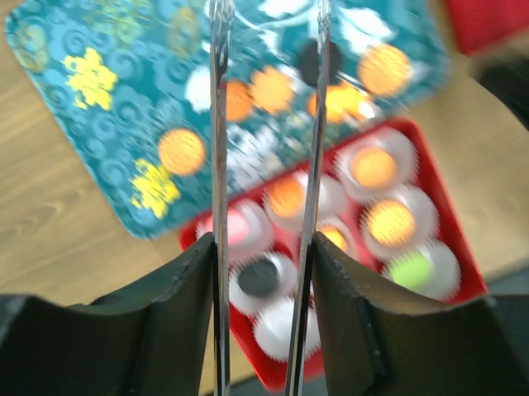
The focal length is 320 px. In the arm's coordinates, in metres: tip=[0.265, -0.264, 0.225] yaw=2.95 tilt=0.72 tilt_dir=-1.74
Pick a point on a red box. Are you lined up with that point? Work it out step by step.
Red box: pixel (270, 371)
Where the gripper would land if it went straight down: (270, 188)
Error right in the image ≈ -0.001 m
Error up in the image ≈ -0.202 m
Image right, in the arm's axes = (cos(yaw), sin(yaw)) = (cos(2.95), sin(2.95)) = (-0.982, 0.190)
Image up, in the arm's axes = (-sin(yaw), cos(yaw)) = (-0.190, -0.982)
Move = error right · image right + error up · image up = -0.001 · (-0.982, 0.190) + (-0.202) · (-0.190, -0.982) = (0.039, 0.198) m
New position = tip + move = (0.265, -0.264) + (0.039, 0.198) = (0.304, -0.066) m
Length of the move = √(0.039² + 0.198²) = 0.202 m
Lined up (within 0.02 m)? 0.202 ≥ 0.02, so no
